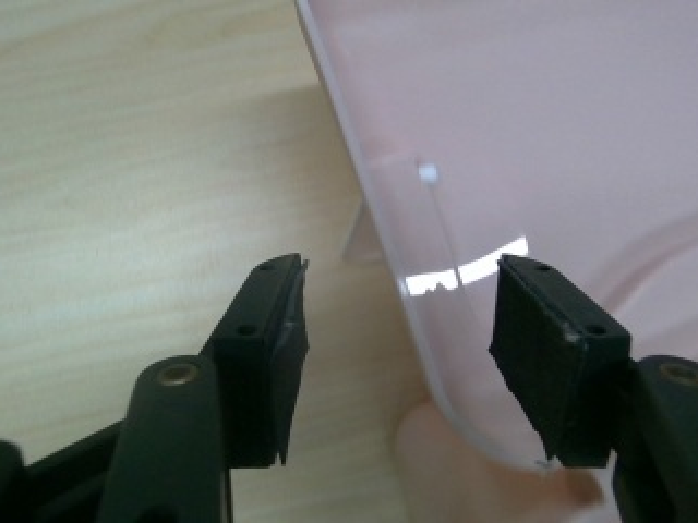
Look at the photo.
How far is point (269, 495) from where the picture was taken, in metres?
~0.21 metres
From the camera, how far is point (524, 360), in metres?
~0.09 metres
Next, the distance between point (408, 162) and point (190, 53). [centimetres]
~14 centimetres
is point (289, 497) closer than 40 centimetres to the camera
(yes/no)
yes
